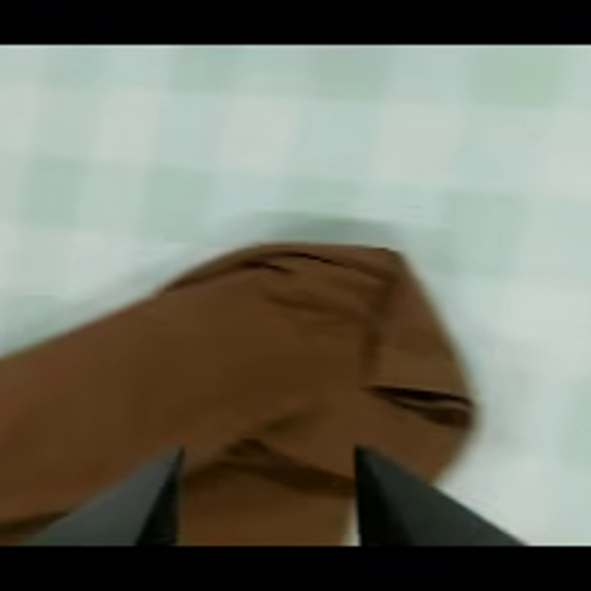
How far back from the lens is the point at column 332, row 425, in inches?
12.6 in
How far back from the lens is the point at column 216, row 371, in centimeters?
32.8 cm
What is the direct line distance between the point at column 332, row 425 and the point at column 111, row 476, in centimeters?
11.2 cm
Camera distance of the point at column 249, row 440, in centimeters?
32.3 cm
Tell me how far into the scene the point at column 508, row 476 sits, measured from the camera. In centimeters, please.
31.6 cm
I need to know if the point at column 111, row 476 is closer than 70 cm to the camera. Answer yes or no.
yes
